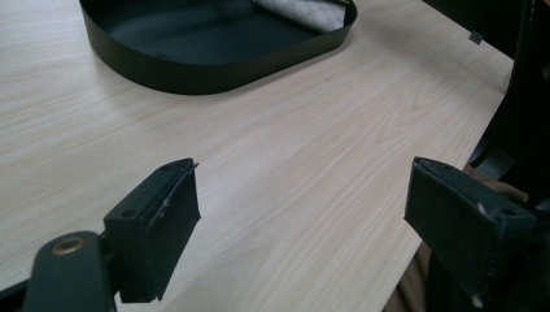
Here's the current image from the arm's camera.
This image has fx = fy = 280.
What depth does the camera see the spot at pixel (x=431, y=109) at?
[A] 30.8 centimeters [B] 48.4 centimeters
[A]
Tell me if the spot at pixel (x=60, y=193) is nearer to the camera than 22 centimeters.
[A] Yes [B] No
[A]
what is distance between the spot at pixel (x=191, y=263) and the spot at pixel (x=376, y=183)
[A] 21.4 centimeters [B] 14.7 centimeters
[B]
Of the spot at pixel (x=191, y=263) and the spot at pixel (x=376, y=183), which sits deeper in the scene?
[A] the spot at pixel (x=191, y=263) [B] the spot at pixel (x=376, y=183)
[B]
What depth does the camera see the spot at pixel (x=257, y=255) at?
[A] 8.7 centimeters [B] 16.2 centimeters
[B]
How far away does the spot at pixel (x=369, y=38) sit from the point where this was shot?
[A] 5.5 centimeters [B] 19.4 centimeters [C] 36.5 centimeters [D] 10.3 centimeters
[C]
depth of the spot at pixel (x=178, y=277)
[A] 31.5 centimeters [B] 6.6 centimeters [C] 3.0 centimeters [D] 14.4 centimeters
[D]
